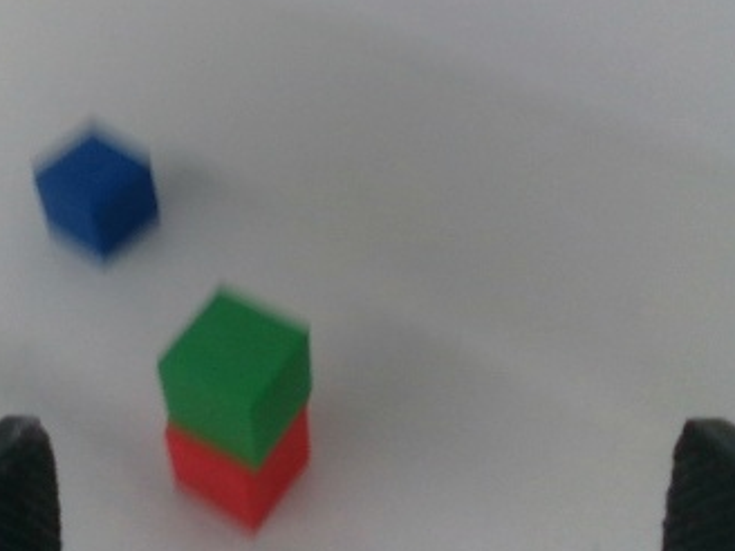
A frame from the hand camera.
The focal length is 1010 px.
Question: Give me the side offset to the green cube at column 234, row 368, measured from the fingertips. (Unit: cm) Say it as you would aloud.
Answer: left four centimetres

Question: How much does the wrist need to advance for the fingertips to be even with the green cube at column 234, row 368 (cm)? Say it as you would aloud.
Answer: twenty-nine centimetres

